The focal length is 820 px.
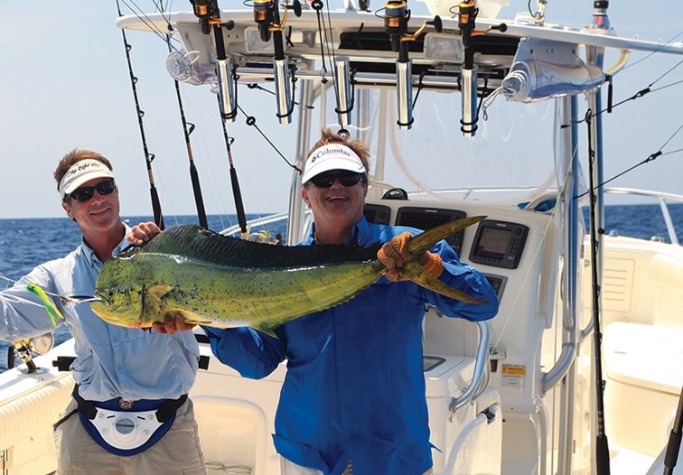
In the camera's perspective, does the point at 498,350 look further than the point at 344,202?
Yes

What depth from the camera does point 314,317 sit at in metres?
2.56

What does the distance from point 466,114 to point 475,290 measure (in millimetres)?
1480

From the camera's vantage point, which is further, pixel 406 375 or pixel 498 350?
pixel 498 350

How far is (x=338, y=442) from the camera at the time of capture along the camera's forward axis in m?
2.54

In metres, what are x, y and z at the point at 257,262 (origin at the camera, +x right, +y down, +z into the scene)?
(-0.25, 0.07, 2.40)

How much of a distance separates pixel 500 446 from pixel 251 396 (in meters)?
1.35

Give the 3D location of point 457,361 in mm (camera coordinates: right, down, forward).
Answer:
(560, 599, 3991)

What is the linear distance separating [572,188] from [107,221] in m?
2.82

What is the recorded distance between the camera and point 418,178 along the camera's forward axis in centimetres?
575

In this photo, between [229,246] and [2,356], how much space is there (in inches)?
486

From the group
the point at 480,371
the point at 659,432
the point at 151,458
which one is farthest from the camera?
the point at 659,432

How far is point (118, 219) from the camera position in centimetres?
314

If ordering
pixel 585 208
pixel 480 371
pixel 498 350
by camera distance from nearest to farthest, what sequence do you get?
pixel 480 371
pixel 498 350
pixel 585 208

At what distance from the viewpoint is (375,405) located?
251cm

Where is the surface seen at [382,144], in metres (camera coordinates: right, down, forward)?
(0.29, -0.66, 5.81)

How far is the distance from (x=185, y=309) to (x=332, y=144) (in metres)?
0.70

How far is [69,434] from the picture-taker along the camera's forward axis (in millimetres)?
3111

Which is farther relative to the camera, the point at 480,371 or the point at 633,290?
the point at 633,290

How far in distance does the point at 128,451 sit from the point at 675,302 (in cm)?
671

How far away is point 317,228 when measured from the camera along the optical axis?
2606mm

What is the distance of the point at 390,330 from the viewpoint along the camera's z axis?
252cm

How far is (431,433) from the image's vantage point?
3.53m
